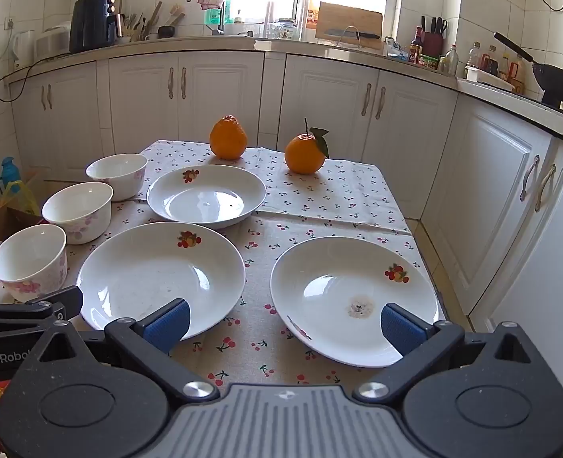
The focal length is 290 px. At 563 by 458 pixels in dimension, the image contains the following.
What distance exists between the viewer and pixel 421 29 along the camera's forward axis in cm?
121.5

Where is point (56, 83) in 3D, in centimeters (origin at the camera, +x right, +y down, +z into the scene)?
(-120.0, -77.9, 109.6)

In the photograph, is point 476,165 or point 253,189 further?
point 476,165

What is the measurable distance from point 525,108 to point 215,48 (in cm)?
111.2

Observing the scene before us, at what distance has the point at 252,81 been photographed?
1.118 m

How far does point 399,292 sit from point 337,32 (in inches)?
58.43

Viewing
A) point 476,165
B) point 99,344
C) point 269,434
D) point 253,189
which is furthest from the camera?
point 476,165

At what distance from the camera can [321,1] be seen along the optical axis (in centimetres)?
126.9

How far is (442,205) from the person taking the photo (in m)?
1.186

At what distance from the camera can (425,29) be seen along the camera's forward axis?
123.2cm

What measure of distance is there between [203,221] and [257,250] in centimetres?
9.8

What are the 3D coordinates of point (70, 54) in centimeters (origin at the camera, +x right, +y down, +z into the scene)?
(-109.3, -91.0, 104.3)

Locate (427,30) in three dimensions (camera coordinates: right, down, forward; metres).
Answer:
(0.807, -1.113, 1.232)

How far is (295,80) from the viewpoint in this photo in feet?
3.624

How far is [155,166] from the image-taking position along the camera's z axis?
56.8cm

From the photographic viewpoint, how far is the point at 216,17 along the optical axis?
1313 millimetres

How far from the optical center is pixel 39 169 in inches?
53.84

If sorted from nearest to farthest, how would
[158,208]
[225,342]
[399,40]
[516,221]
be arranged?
1. [225,342]
2. [158,208]
3. [516,221]
4. [399,40]

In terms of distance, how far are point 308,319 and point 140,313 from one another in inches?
6.70

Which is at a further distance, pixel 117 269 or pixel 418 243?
pixel 418 243

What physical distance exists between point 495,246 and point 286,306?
0.833 m

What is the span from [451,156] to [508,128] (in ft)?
1.371

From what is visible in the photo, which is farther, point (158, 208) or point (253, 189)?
point (253, 189)
